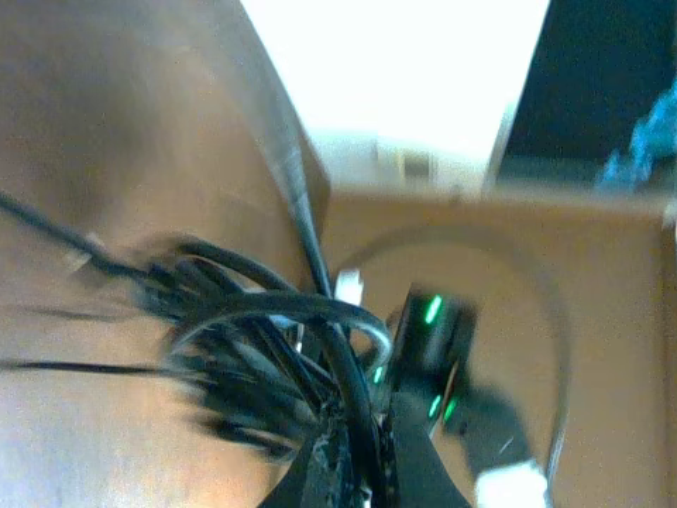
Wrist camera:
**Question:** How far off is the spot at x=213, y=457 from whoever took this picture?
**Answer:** ~68 cm

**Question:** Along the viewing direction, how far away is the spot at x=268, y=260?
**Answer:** ~80 cm

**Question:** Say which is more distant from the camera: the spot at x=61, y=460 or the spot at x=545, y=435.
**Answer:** The spot at x=545, y=435

